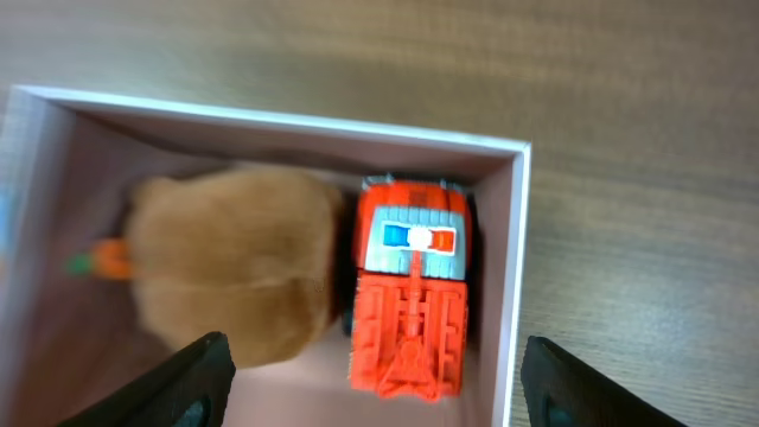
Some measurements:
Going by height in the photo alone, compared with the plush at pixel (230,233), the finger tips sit lower.
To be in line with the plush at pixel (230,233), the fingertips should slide 6 cm to the left.
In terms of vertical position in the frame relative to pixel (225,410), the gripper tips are further up.
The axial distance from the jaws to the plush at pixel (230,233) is 6 cm.
